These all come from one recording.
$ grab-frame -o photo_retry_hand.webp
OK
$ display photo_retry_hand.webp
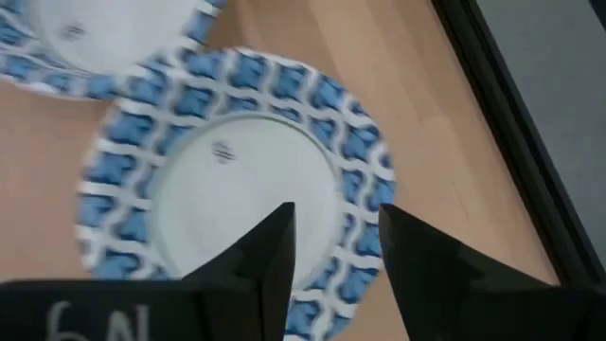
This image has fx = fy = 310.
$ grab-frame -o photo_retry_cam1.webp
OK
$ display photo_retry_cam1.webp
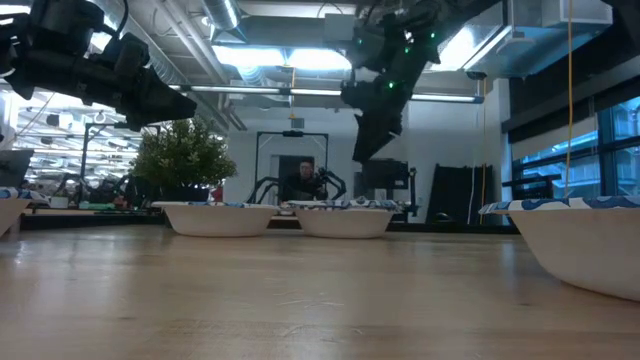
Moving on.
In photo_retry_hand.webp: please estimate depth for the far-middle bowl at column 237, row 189 8.3 inches
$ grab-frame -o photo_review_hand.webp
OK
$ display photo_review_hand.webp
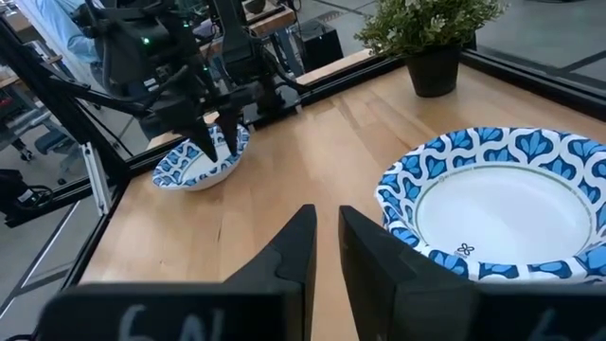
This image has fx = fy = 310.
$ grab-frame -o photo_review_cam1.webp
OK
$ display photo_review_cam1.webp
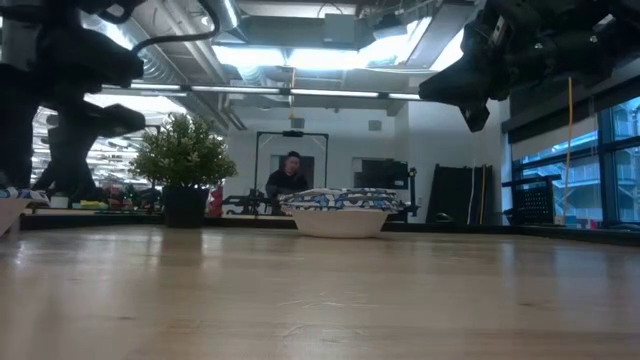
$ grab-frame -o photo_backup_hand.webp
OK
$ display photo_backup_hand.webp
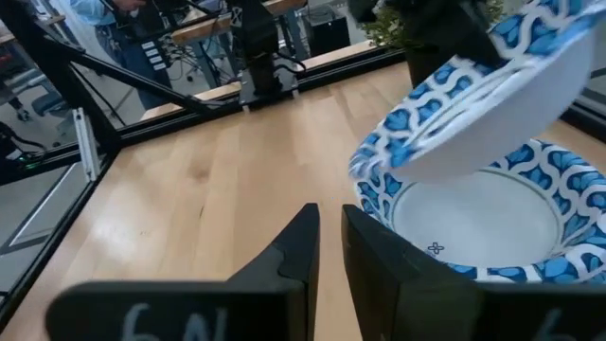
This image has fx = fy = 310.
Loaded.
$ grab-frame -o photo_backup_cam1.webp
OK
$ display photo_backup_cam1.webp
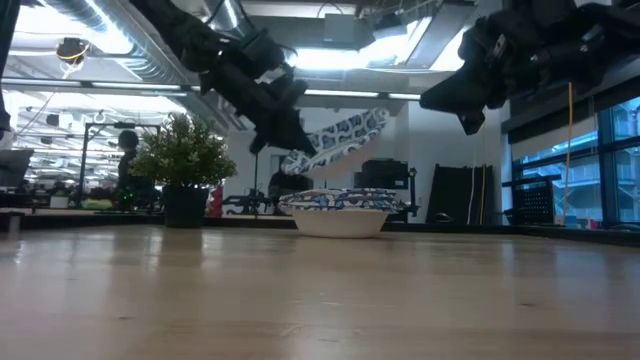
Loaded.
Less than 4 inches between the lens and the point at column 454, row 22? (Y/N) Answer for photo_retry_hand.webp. N
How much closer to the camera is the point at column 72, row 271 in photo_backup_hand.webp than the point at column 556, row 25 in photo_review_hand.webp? 77.4 inches
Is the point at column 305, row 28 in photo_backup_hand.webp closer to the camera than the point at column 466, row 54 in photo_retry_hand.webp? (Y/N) N
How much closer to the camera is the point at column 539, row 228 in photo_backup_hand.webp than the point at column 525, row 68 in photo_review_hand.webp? 7.7 inches
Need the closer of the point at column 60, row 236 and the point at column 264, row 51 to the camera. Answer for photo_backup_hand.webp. the point at column 60, row 236
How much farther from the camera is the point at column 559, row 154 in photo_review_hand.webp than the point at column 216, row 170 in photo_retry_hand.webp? 1.9 inches
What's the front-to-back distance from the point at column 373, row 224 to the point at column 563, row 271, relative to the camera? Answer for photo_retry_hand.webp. 1.2 inches
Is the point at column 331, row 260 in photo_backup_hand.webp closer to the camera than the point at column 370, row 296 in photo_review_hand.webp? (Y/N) N
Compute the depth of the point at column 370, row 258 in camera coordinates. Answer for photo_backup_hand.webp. 2.9 inches
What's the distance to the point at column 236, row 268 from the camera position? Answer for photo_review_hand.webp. 14.1 inches
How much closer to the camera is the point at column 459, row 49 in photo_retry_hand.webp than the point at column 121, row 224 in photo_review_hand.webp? 11.1 inches
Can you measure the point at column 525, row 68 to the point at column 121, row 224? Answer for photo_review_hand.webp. 27.3 inches
